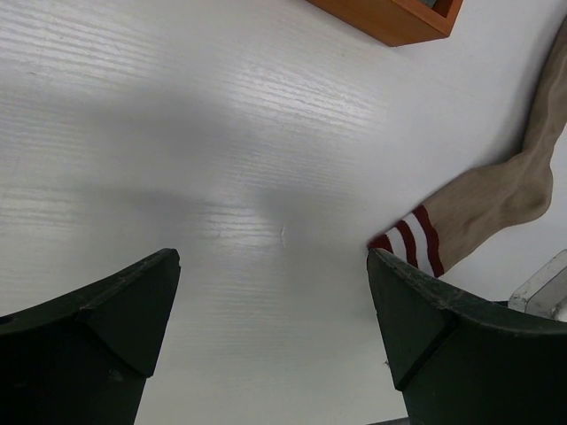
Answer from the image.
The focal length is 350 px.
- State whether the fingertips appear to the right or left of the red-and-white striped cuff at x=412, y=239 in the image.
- Left.
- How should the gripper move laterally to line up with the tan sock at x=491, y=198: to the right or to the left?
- Right.
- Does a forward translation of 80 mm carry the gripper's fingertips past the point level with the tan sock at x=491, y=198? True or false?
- False.
